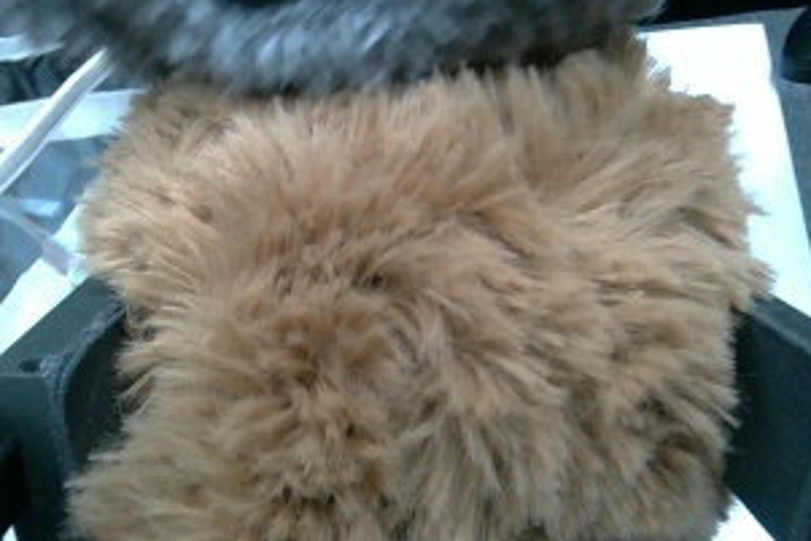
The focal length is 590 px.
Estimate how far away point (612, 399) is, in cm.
6.7
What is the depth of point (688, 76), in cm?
42.1
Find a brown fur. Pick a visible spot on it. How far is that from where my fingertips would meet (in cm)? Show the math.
Where the fingertips would meet: pixel (405, 284), depth ≈ 11.4 cm
Brown fur: pixel (432, 270), depth ≈ 6.6 cm
Forward = object depth - fingertip depth = 6.6 - 11.4 = -4.8 cm
Right of the fingertips ≈ -0.1 cm
Down from the fingertips ≈ -0.5 cm
Straight-line distance = sqrt(forward^2 + right^2 + down^2) = sqrt((-4.8)^2 + (-0.1)^2 + (-0.5)^2) = 4.8 cm
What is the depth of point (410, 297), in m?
0.066
